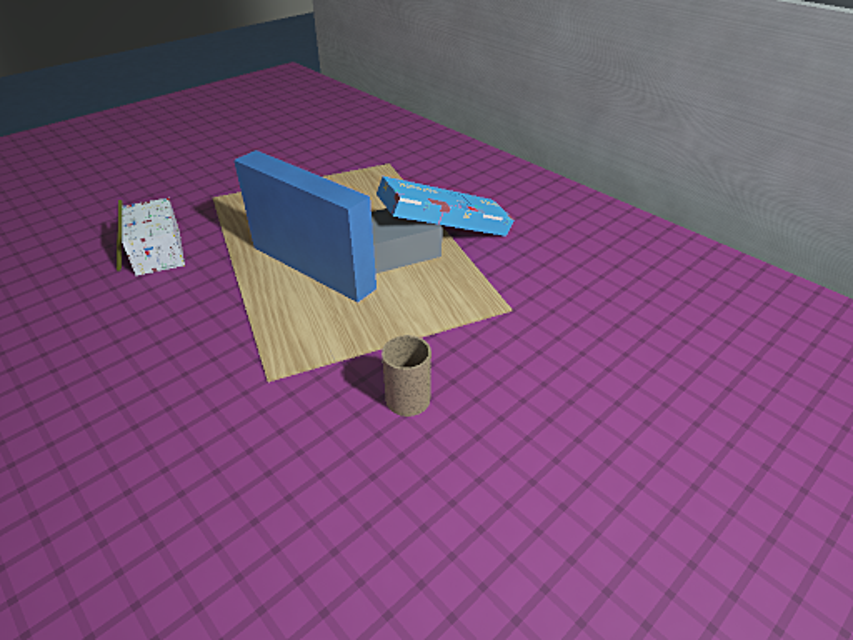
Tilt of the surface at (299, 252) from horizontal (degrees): 90
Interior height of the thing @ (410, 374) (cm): 6.2
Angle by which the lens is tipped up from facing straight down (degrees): 49
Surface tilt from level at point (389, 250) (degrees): 89
